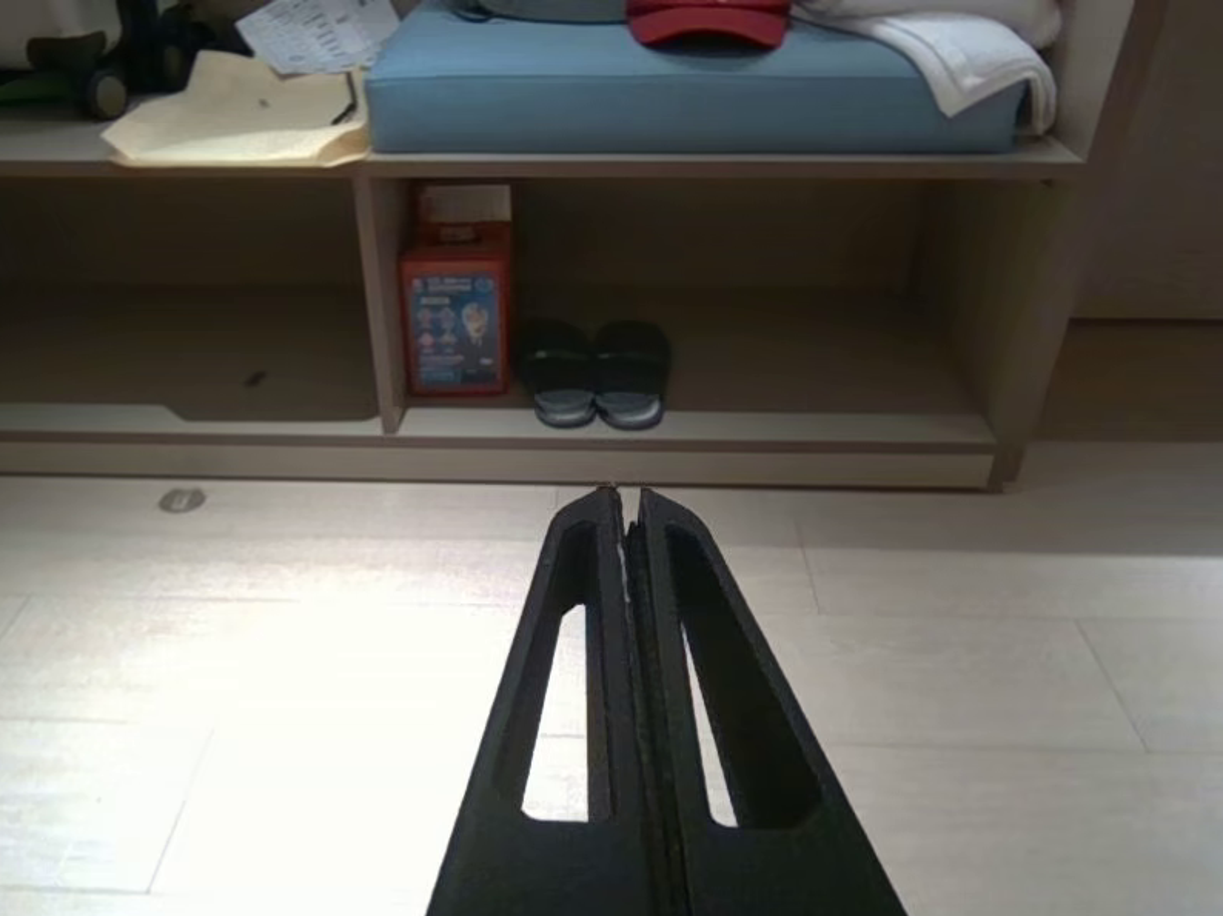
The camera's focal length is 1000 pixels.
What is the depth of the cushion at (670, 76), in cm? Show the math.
Physical span ≈ 59.3 cm
Opposite edges: (368, 76), (921, 76)
Apparent span = 921 − 368 = 553 px
Distance from the camera = focal length × physical span ÷ apparent span = 1000 × 59.3 ÷ 553 = 107.2 cm
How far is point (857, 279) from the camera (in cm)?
166.7
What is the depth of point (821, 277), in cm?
166.7
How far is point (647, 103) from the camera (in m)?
1.08
